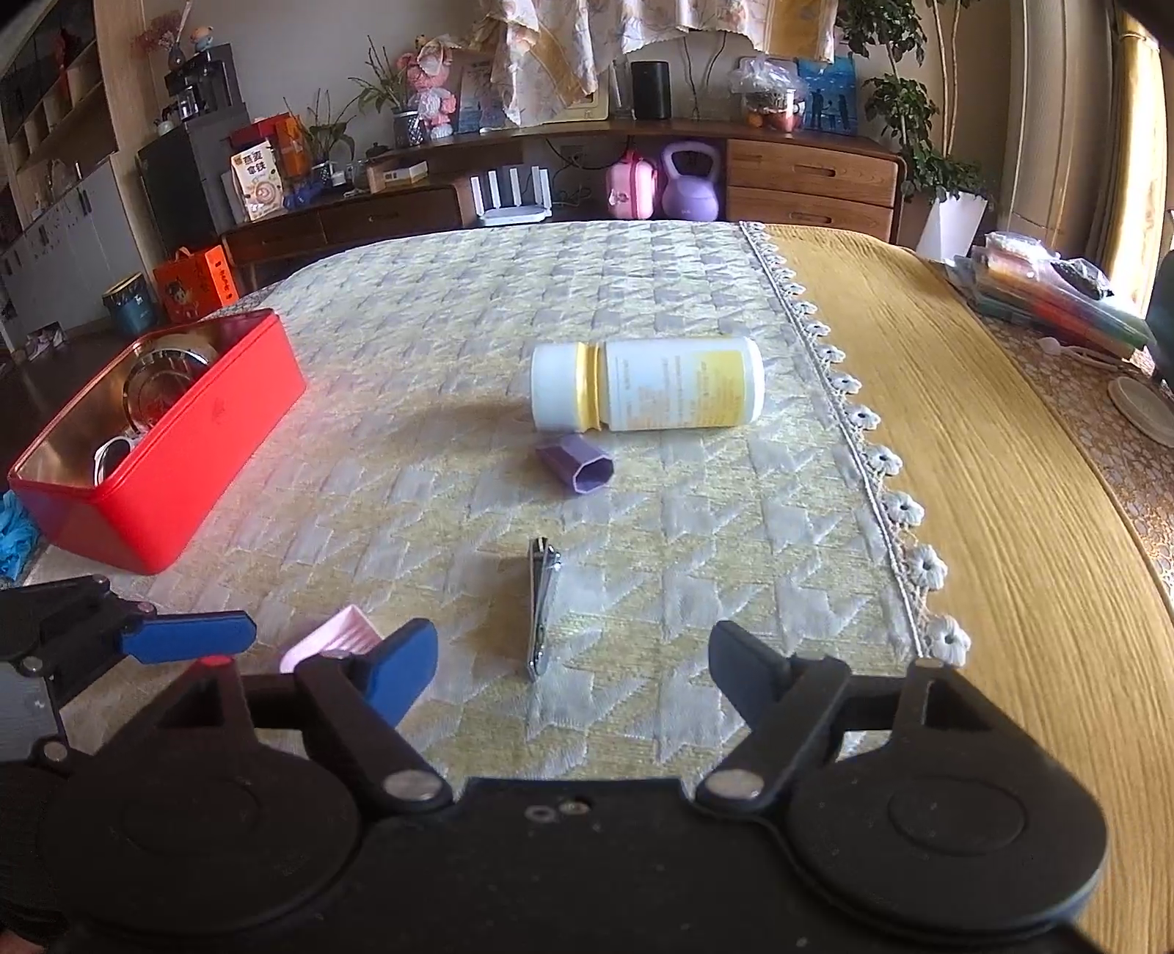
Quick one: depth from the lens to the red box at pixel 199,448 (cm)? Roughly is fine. about 25 cm
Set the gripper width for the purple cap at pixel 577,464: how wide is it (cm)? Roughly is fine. about 2 cm
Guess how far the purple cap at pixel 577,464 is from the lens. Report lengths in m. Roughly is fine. about 0.24 m
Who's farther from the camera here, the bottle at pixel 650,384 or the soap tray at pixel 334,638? the bottle
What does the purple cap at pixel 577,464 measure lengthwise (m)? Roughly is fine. about 0.03 m
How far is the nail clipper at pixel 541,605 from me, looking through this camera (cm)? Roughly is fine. about 20 cm
